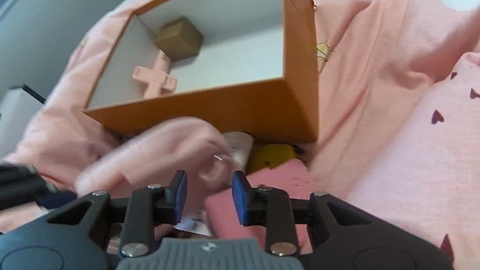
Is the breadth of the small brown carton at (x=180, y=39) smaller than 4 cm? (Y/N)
N.
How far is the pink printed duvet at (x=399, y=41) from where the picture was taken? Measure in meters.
Roughly 0.195 m.
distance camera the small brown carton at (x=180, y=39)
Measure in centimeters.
Roughly 41.4 cm.
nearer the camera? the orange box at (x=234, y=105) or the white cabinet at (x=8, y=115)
The orange box.
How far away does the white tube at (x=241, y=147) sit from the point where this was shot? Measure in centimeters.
Roughly 26.0 cm.
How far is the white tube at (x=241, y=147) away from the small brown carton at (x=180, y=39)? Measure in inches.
Roughly 9.4 in.
